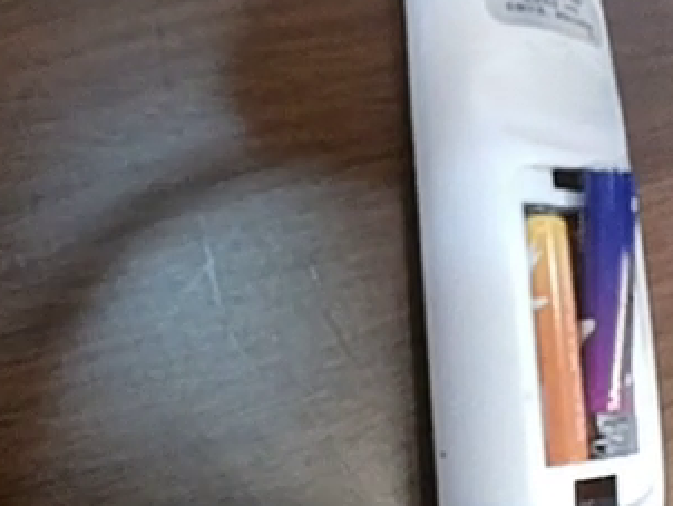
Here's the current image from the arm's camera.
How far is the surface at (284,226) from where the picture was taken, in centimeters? 13 cm
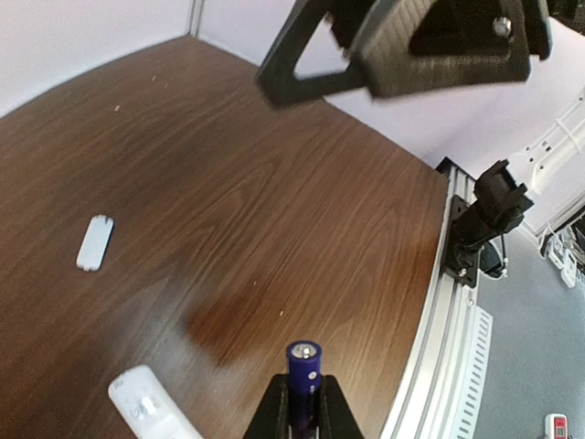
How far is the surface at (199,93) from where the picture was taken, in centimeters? 49 cm
